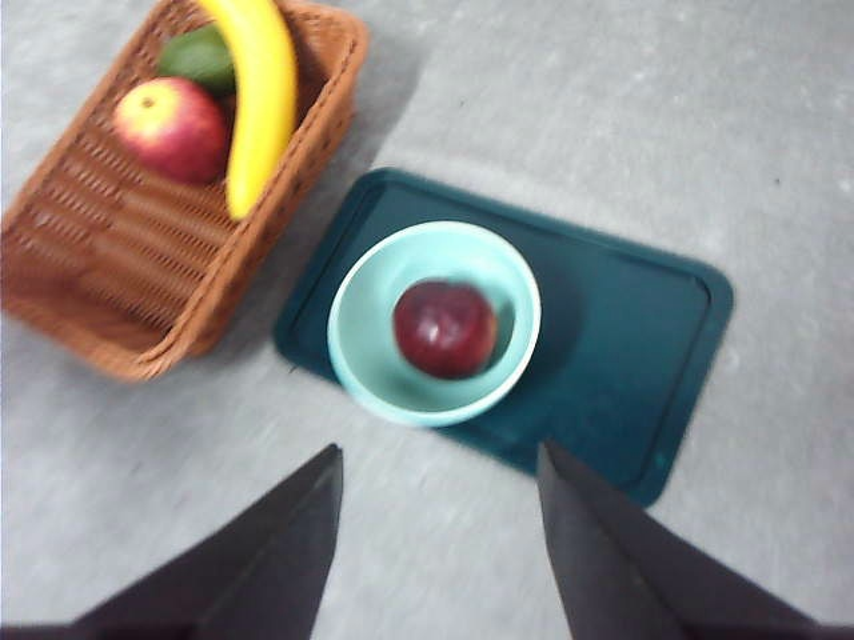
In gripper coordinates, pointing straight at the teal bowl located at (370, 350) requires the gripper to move down.
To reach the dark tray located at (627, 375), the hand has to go right.
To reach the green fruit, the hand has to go left.
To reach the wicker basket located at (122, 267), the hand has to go left.
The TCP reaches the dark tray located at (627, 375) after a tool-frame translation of 112 mm to the right, 89 mm down and 217 mm forward.
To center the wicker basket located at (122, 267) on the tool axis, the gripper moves 240 mm to the left and 58 mm down.
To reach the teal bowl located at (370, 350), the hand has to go left.
